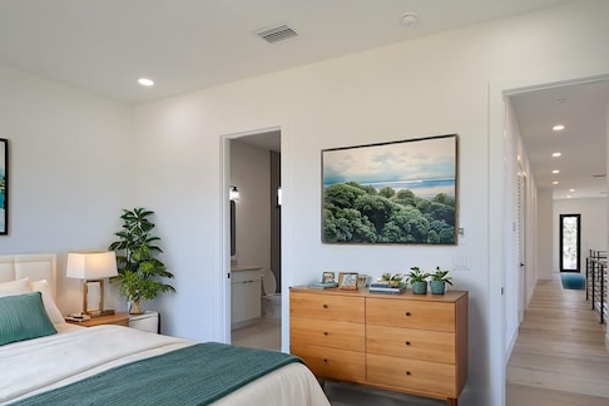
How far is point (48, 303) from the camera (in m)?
3.045
